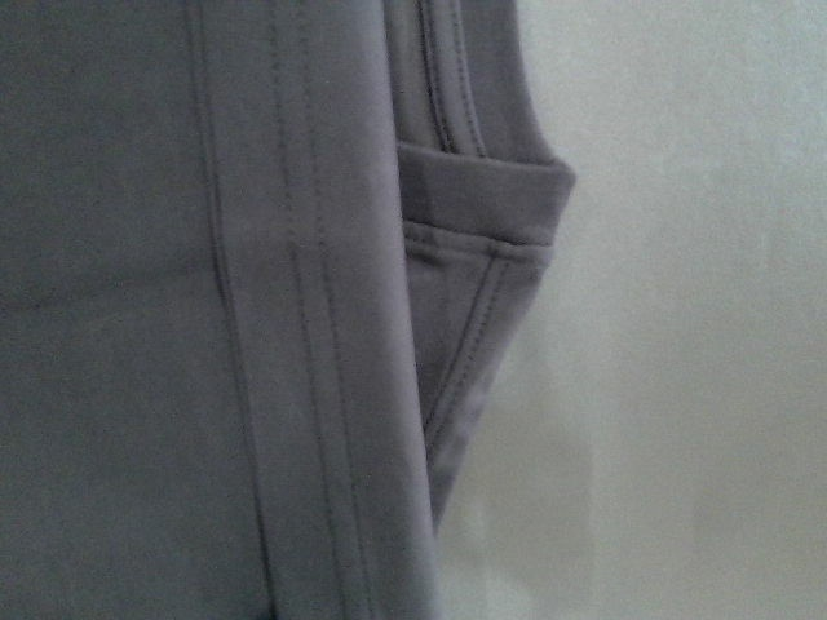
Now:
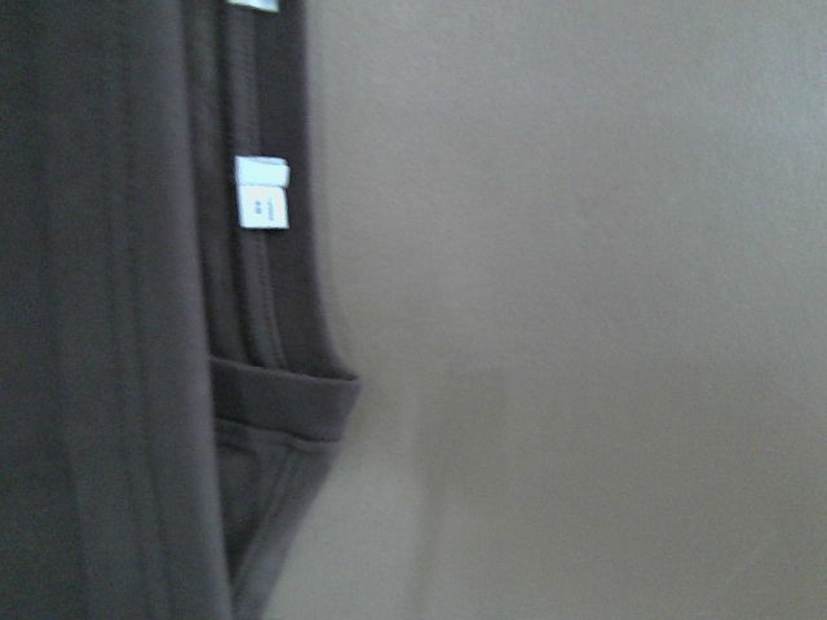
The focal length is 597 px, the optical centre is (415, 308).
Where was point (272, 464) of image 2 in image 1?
[471, 277]
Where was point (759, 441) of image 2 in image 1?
out of view
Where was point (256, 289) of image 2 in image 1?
[449, 58]
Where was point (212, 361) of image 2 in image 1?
[399, 145]
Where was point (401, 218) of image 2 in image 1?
out of view
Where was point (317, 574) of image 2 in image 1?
[522, 412]
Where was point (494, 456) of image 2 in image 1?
[716, 277]
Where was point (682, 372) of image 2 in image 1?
out of view
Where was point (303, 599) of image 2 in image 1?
[507, 443]
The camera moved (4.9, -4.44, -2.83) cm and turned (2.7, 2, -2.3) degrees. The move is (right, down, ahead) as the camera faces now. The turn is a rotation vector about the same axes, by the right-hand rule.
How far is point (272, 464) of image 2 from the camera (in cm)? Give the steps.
Same point in image 1: (471, 277)
Lens distortion: small
Without the rotation = (471, 277) rotated by (-2.7, -2, 2.3) degrees = (451, 307)
Parallax in x = 451 - 272 = 179 px
Pixels from centre = 451 - 415 = 36 px
Depth = (focal length × move right - pixels from centre × move ahead) / parallax = (597 × 4.9 - 36 × (-2.83)) / 179 = (2925.3 - (-101.88)) / 179 = 3027.18 / 179 = 16.9 cm
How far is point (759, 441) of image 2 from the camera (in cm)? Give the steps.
Same point in image 1: out of view, so can't triangulate
Depth by eye ≈ 21.6 cm
